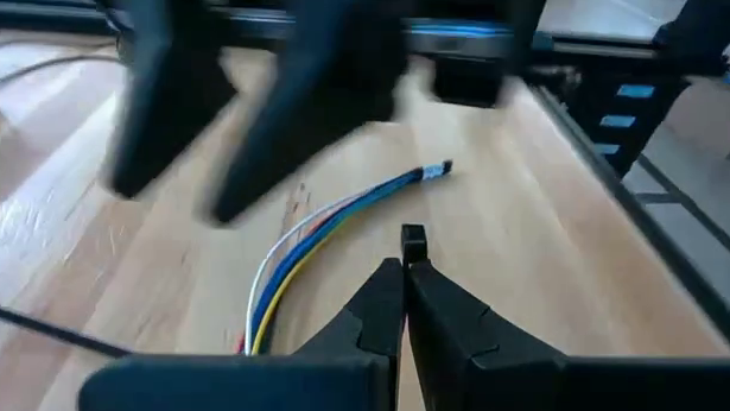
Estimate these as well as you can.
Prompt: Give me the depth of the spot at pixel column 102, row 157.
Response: around 268mm

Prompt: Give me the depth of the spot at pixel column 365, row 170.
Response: around 279mm

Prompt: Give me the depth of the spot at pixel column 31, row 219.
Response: around 219mm

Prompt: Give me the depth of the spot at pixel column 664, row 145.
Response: around 1955mm

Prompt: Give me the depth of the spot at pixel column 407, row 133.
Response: around 321mm

